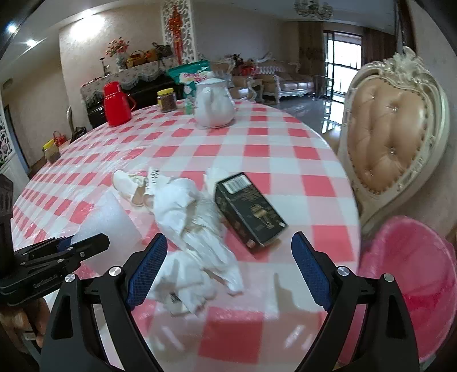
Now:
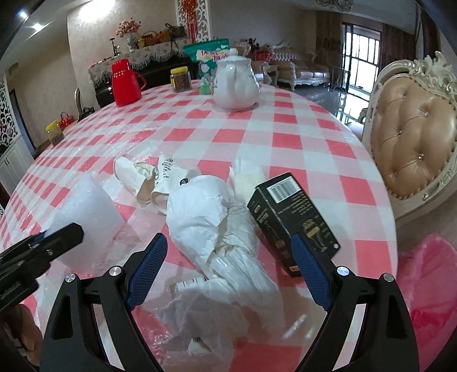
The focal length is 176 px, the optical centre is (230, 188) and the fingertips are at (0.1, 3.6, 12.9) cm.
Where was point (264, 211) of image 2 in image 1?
[224, 201]
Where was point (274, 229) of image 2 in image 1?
[231, 214]
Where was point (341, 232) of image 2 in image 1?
[298, 220]
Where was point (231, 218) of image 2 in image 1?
[199, 207]
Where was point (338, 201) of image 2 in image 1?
[297, 195]
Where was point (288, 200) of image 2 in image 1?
[240, 191]
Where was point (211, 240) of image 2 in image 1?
[182, 219]
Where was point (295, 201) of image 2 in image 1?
[246, 192]
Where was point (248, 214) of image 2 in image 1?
[214, 206]
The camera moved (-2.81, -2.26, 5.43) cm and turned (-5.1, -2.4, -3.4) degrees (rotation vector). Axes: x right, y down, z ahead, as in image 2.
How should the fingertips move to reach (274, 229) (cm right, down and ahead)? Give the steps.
Match in image 1: (231, 214)
Lens distortion: small
With the camera's turn undone = (231, 214) rotated by (5.1, 2.4, 3.4) degrees = (237, 198)
Disparity in x = 237 - 274 = -37 px
Pixels from centre = 237 - 230 = 7 px
Depth = (focal length * move right - pixels from centre * move ahead) / disparity = (176 * (-2.81) - 7 * 5.43) / (-37) = (-494.56 - 38.01) / (-37) = -532.57 / (-37) = 14.4 cm
Right of the camera: about 3.7 cm
Down from the camera: about 3.5 cm
Offset = (right, down, depth) - fingertips = (3.7, 3.5, 14.4) - (0.1, 3.6, 12.9) = (3.6, -0.1, 1.5) cm
Would the fingertips close on that exact spot? maybe
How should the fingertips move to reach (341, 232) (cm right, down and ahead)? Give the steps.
Match in image 1: (298, 220)
Lens distortion: too large to triangulate
Depth by eye: about 17.1 cm
Right of the camera: about 12.9 cm
Down from the camera: about 5.1 cm
Offset = (right, down, depth) - fingertips = (12.9, 5.1, 17.1) - (0.1, 3.6, 12.9) = (12.8, 1.5, 4.2) cm
Would the fingertips close on that exact spot? no
